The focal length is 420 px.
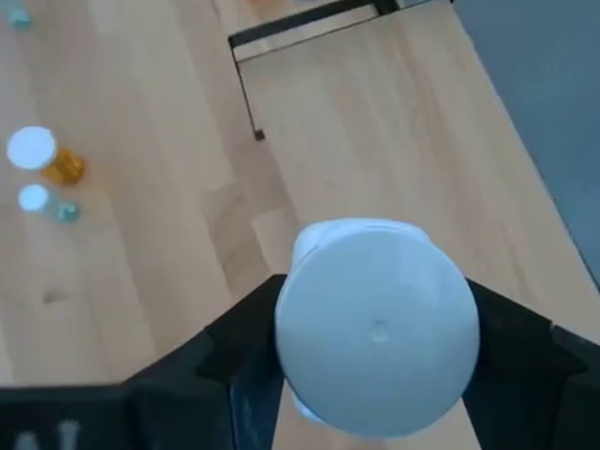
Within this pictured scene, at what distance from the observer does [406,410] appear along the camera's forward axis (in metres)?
0.075

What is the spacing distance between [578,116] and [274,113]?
1411 millimetres

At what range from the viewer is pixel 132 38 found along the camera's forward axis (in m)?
0.536

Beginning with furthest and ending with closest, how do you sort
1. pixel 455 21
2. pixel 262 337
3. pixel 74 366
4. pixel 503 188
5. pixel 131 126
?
pixel 131 126 > pixel 74 366 > pixel 455 21 > pixel 503 188 > pixel 262 337

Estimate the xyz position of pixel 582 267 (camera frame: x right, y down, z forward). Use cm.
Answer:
(21.8, 3.3, 30.5)

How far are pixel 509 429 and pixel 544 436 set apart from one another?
0.036 ft

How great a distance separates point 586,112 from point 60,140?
5.019 feet

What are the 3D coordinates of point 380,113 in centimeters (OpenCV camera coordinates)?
(6.7, -9.2, 34.0)

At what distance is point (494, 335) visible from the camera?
7.5 cm

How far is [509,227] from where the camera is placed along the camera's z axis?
0.315 meters

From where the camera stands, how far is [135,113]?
1.684 ft

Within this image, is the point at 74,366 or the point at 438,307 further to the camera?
the point at 74,366

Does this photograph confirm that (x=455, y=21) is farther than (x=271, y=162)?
No

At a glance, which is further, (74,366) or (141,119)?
(141,119)

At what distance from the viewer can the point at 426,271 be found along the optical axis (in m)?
0.077

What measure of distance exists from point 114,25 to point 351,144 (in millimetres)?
392

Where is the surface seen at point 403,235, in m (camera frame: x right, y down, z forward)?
(0.020, 0.002, 0.079)

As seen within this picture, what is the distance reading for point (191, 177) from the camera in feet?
1.616

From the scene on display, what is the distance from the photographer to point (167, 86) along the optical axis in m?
0.519

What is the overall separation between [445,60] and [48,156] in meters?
0.390

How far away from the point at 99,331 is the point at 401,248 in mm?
459

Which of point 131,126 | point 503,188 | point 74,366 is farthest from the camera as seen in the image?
point 131,126

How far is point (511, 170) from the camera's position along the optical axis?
0.324 m
